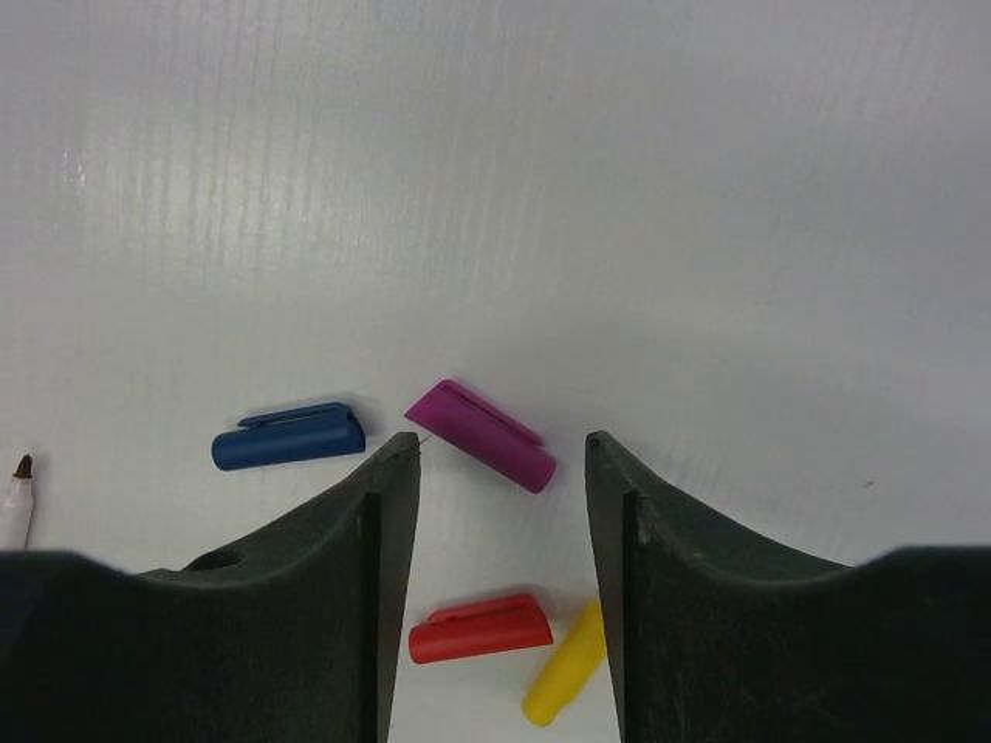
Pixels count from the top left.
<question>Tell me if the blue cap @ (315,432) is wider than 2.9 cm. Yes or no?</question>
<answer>no</answer>
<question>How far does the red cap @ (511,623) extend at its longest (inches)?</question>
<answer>Somewhere around 1.6 in.</answer>
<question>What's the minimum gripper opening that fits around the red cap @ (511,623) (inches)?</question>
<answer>0.5 in wide.</answer>
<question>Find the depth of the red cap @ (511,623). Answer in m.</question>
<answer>Estimated at 0.174 m.</answer>
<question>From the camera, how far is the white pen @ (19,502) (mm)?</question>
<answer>177 mm or so.</answer>
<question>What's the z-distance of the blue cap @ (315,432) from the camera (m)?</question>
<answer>Depth: 0.163 m.</answer>
